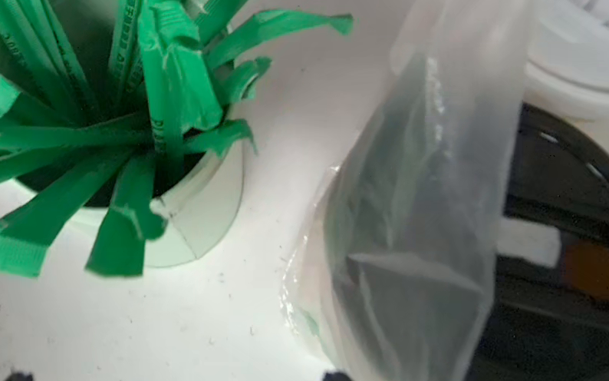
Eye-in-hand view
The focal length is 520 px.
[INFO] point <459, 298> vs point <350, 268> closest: point <459, 298>
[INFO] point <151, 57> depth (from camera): 6in
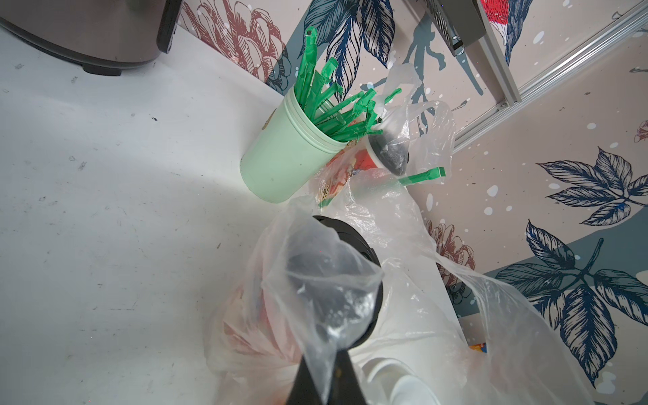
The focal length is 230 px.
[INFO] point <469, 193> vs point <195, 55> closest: point <195, 55>
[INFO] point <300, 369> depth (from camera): 3in
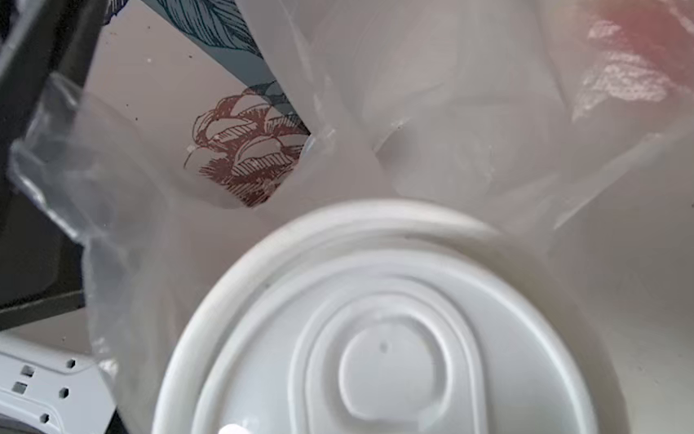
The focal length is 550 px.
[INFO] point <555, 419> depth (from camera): 4in
